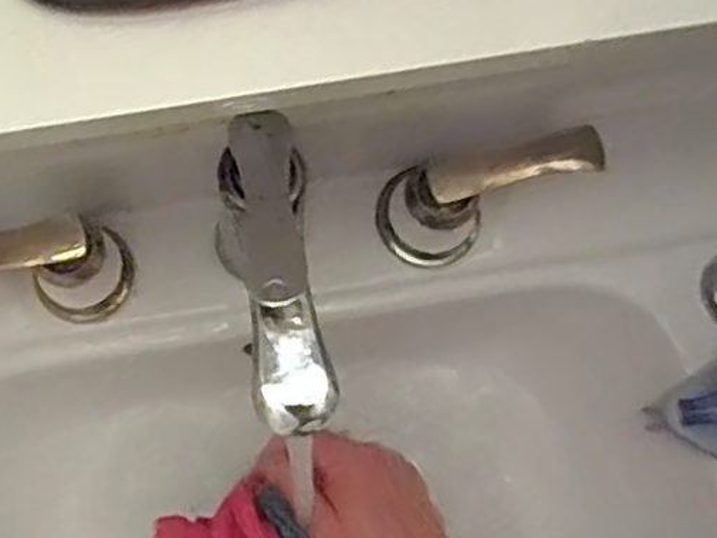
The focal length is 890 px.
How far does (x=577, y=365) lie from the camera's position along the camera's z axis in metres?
0.610

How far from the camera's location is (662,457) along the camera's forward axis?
594 mm

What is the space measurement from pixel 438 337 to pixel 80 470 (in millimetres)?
263

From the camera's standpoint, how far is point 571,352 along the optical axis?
0.609m

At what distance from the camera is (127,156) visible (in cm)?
52.1

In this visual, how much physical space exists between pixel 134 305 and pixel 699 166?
36.1cm

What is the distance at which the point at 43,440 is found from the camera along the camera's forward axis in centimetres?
57.9

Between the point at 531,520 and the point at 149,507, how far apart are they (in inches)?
10.24

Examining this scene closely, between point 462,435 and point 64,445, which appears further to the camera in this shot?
point 462,435

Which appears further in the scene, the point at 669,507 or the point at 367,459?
the point at 669,507

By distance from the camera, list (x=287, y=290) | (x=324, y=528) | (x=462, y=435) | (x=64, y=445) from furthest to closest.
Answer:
(x=462, y=435) > (x=64, y=445) > (x=324, y=528) > (x=287, y=290)

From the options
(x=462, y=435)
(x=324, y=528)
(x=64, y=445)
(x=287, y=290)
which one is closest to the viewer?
(x=287, y=290)

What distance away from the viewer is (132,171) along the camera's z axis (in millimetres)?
524

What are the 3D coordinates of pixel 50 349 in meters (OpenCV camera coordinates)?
(-0.194, 0.051, 0.542)

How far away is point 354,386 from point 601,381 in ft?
0.545

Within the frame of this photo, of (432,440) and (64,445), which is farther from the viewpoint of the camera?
(432,440)

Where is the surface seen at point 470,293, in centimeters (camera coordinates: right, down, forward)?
(7.3, 1.5, 61.7)

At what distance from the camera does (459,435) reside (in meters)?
0.649

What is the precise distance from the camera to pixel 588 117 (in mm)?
569

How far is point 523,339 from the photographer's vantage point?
0.621 metres

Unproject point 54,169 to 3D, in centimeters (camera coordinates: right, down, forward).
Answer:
(-18.2, -5.9, 51.1)

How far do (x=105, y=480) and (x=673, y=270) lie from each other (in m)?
0.396

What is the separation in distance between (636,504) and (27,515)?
392mm
